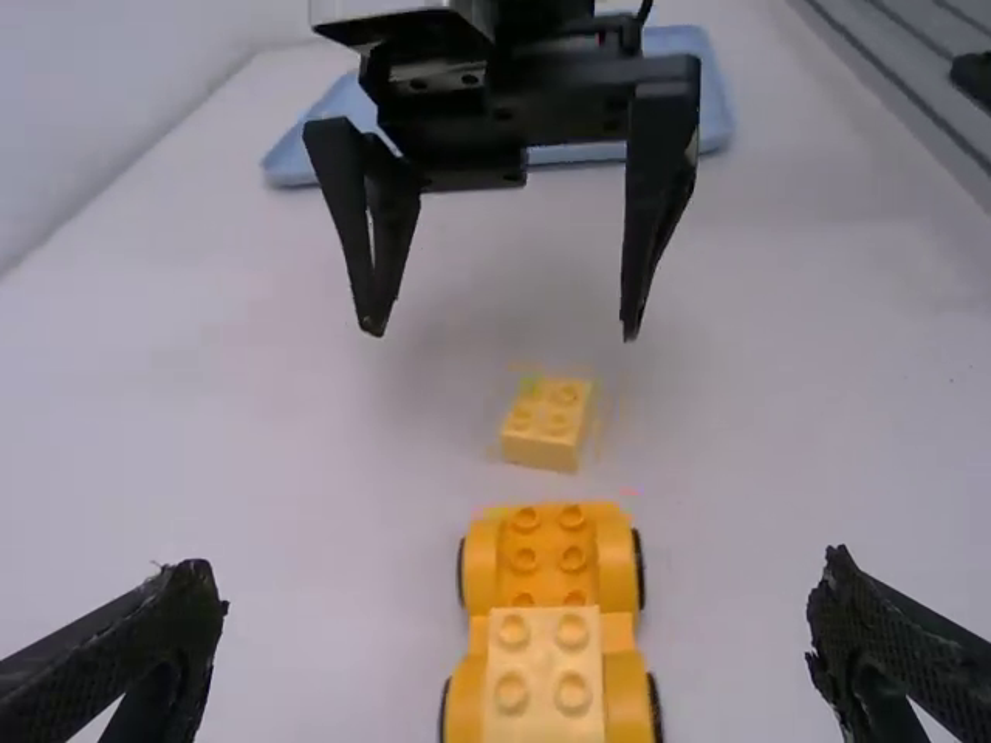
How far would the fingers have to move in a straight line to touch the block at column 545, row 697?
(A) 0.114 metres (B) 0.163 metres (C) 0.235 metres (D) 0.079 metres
D
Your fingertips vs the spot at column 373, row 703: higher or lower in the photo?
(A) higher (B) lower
A
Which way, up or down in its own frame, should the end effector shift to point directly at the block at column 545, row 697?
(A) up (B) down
B
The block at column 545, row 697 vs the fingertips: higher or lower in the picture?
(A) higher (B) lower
B
